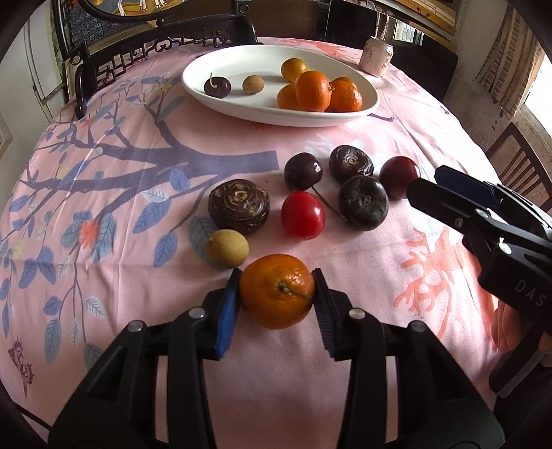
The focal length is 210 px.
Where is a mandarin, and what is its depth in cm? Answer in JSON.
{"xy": [276, 290], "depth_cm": 9.2}
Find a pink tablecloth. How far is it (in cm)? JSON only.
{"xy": [396, 269], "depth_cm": 14.0}
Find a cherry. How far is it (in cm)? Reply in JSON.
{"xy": [217, 85], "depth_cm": 19.5}
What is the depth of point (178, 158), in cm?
16.9
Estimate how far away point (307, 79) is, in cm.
14.6
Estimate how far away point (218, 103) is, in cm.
16.4
